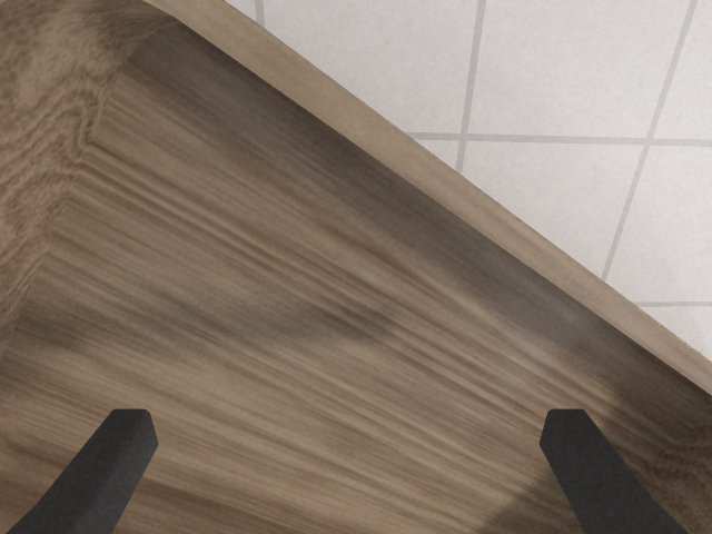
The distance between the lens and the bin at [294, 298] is 14.0 centimeters.
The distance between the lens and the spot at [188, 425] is 16.2 centimeters.
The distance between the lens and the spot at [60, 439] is 16.1 centimeters.
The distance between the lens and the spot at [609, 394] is 16.8 centimeters.
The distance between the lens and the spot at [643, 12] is 11.1 centimeters.
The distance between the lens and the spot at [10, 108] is 7.6 centimeters.
